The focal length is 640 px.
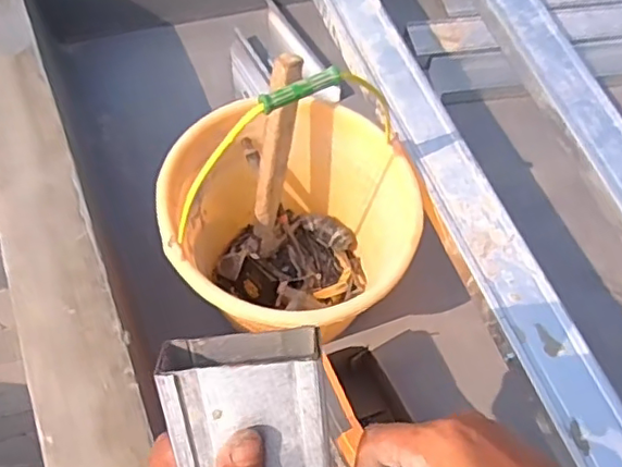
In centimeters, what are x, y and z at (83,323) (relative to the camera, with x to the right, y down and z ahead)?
(-23.0, 9.3, 64.6)

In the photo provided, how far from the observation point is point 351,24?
3.114 feet

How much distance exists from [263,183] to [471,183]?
25.3 centimetres

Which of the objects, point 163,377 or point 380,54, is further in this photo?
point 380,54

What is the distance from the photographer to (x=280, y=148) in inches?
31.32

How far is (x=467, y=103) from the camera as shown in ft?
3.610

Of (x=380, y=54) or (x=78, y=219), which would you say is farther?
(x=380, y=54)

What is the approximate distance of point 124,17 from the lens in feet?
3.804

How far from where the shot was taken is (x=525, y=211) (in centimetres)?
103.4

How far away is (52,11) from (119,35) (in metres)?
0.111

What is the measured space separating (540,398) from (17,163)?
629 millimetres

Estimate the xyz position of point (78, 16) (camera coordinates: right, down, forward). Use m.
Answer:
(-0.385, -0.353, 1.128)

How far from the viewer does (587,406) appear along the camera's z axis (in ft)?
2.040

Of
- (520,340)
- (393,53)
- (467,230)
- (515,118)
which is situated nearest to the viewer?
(520,340)

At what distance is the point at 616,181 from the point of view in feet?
2.626

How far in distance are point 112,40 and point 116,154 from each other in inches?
10.04

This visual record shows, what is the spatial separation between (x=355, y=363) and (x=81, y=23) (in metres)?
0.750

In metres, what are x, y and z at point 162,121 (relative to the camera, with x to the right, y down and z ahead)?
(-0.241, -0.177, 1.079)

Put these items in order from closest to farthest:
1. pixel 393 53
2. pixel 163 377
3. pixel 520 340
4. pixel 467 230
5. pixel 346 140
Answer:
pixel 163 377, pixel 520 340, pixel 467 230, pixel 346 140, pixel 393 53

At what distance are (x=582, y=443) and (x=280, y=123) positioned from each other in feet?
1.565

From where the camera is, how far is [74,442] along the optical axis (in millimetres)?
581

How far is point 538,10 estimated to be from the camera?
969 mm

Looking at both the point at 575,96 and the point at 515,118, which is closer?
the point at 575,96
